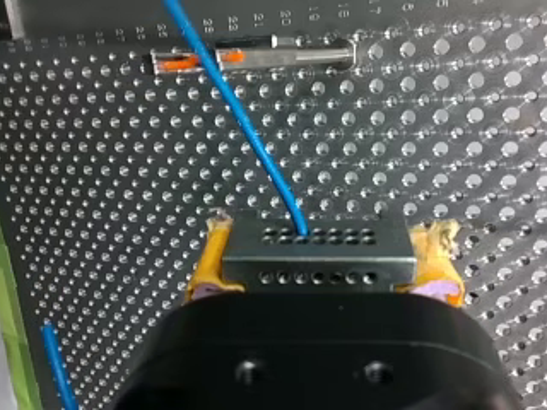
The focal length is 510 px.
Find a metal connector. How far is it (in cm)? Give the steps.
Position in the image: (315, 245)
Edges: (223, 253), (412, 253)
Span in pixels = 412 - 223 = 189 px
Physical span ≈ 4.3 cm
Distance = focal length · physical span / span in pixels = 510 · 4.3 / 189 = 11.6 cm
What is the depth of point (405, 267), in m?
0.113
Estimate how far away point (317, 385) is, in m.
0.070
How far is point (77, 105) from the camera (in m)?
0.427
